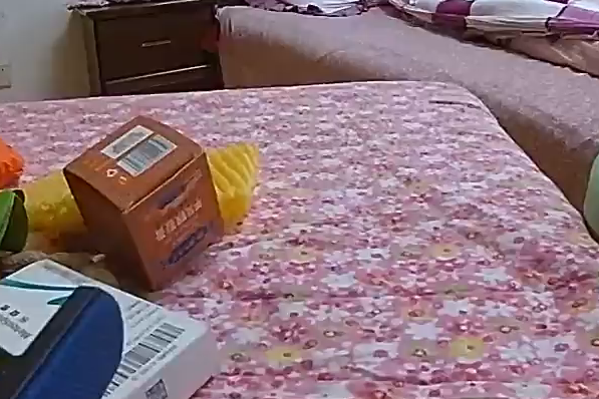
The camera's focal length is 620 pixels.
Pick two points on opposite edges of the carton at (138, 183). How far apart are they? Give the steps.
Real size ≈ 6.3 cm
Endpoints: (108, 135), (191, 265)
Size in pixels = √((191 − 108)² + (265 − 135)²) = 154 px
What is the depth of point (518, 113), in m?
0.91
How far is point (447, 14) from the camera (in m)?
1.49
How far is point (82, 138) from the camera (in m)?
0.43
